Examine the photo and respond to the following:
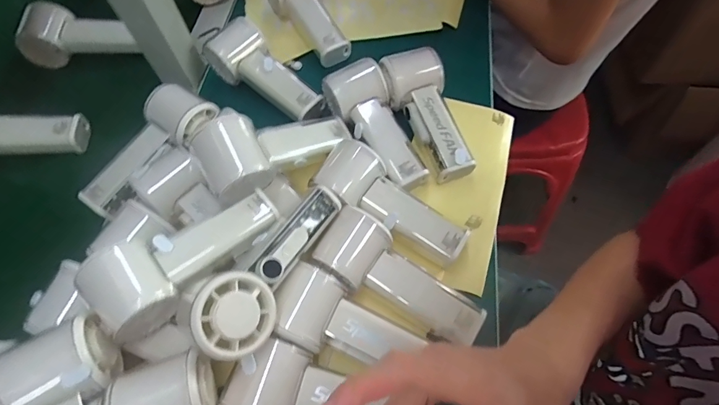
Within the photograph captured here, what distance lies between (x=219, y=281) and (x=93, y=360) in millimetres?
98

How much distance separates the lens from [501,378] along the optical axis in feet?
0.65

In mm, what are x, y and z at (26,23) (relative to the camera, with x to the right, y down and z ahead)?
(-403, -217, 488)

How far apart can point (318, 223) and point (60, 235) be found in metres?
0.37

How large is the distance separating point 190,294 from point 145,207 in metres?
0.11

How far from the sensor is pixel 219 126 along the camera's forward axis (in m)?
0.34

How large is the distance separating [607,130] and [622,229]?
0.31 metres

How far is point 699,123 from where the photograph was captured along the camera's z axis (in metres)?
1.11

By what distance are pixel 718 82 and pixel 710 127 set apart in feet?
0.49

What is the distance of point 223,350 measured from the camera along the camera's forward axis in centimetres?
26.6

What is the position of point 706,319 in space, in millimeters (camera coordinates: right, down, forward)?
(205, 69, 238)

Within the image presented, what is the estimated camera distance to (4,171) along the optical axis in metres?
0.46

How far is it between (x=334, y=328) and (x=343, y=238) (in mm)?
72

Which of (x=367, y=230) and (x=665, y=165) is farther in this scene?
(x=665, y=165)

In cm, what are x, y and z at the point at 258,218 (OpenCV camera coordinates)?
(-8.7, 1.4, 34.5)

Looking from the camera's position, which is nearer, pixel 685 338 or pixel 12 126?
pixel 685 338

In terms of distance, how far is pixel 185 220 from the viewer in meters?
0.37

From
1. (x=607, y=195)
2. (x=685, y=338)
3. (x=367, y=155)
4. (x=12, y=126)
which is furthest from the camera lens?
(x=607, y=195)

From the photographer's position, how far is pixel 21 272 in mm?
476

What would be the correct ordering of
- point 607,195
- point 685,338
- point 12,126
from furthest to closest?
point 607,195 > point 12,126 > point 685,338

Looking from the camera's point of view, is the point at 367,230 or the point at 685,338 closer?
the point at 685,338

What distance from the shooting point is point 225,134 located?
342 mm

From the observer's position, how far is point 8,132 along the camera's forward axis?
1.417ft
